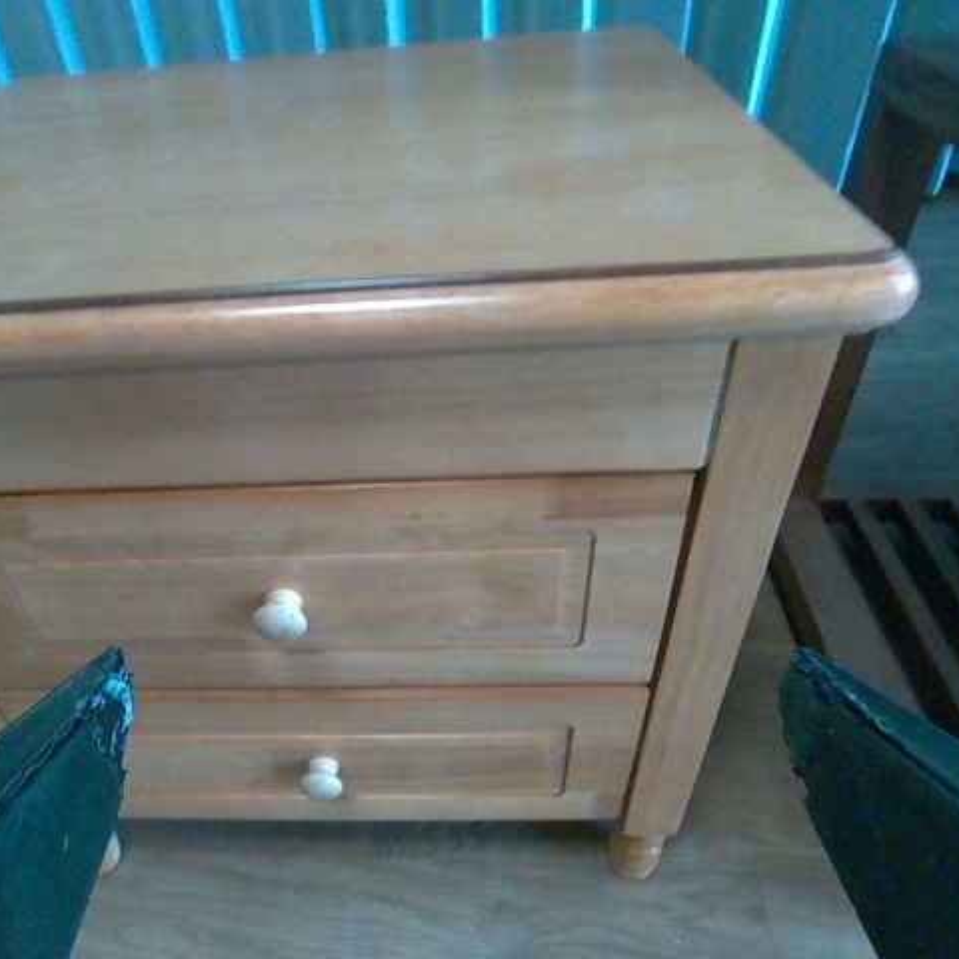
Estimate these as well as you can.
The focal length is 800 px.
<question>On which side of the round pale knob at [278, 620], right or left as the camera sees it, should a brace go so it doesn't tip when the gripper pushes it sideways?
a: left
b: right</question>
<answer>a</answer>
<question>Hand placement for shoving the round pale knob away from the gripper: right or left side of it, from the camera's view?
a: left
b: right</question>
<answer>b</answer>
